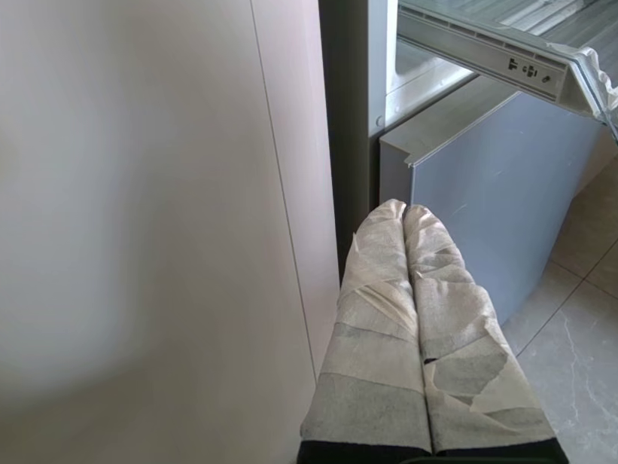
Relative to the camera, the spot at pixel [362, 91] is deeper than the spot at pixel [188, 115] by 105mm.
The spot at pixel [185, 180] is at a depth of 420mm.
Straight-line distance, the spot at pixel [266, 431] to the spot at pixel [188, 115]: 555mm.
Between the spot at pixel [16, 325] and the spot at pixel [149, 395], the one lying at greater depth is the spot at pixel [149, 395].
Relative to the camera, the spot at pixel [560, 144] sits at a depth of 783mm.
